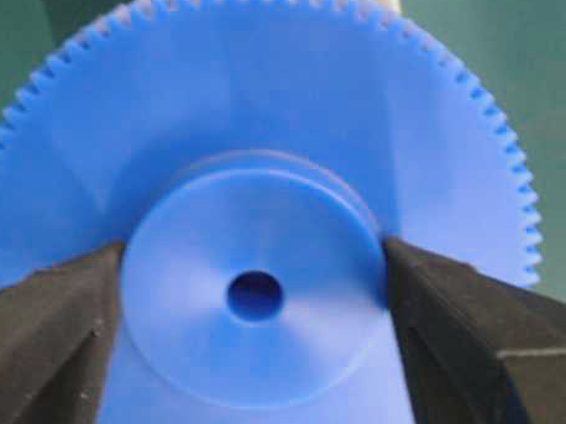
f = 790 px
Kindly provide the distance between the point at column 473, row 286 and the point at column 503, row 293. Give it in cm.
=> 0.7
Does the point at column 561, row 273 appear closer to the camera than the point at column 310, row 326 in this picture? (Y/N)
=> N
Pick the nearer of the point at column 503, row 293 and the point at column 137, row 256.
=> point at column 503, row 293
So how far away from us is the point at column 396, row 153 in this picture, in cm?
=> 16.6
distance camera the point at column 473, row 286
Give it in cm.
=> 12.7
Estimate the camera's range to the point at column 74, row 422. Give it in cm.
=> 13.7
